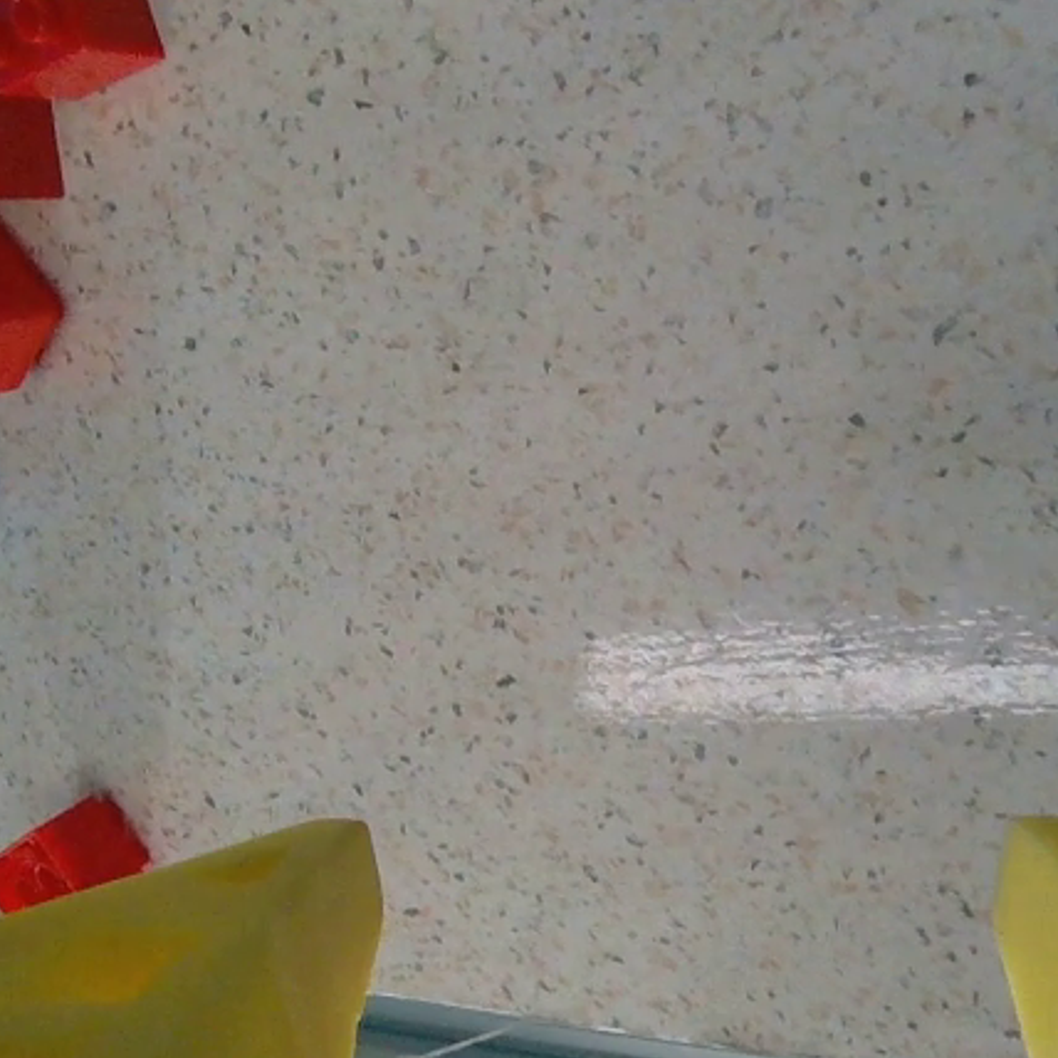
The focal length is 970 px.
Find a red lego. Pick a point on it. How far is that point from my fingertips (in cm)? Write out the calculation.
Where the fingertips would meet: at (685, 866), depth ≈ 9.3 cm
Red lego: at (87, 849), depth ≈ 29.3 cm
Ahead = object depth − fingertip depth = 29.3 − 9.3 = 20.0 cm
Right of the fingertips ≈ -18.0 cm
Down from the fingertips ≈ 7.0 cm
Distance = √(ahead² + right² + down²) = √(20.0² + (-18.0)² + 7.0²) = 27.8 cm
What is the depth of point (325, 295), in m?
0.209
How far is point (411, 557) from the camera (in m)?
0.222
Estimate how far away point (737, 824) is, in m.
0.207
